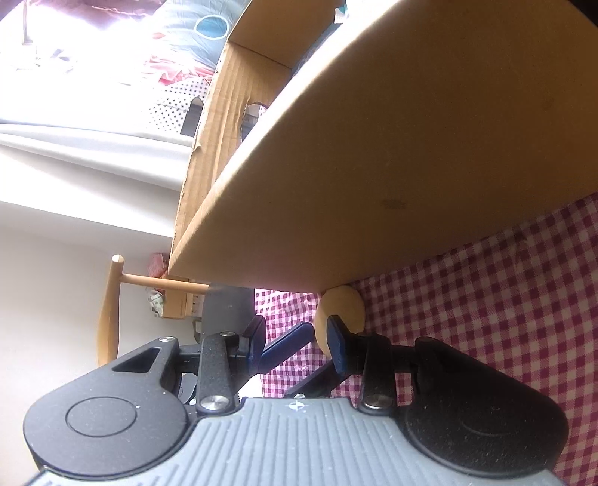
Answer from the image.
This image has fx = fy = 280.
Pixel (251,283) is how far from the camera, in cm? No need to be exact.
17 cm
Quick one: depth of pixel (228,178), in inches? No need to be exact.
3 in
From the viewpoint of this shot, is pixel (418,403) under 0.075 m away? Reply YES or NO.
YES
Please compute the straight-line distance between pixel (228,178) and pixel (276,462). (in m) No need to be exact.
0.07 m
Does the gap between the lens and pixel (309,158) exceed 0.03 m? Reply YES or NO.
YES
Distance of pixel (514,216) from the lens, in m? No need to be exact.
0.09 m
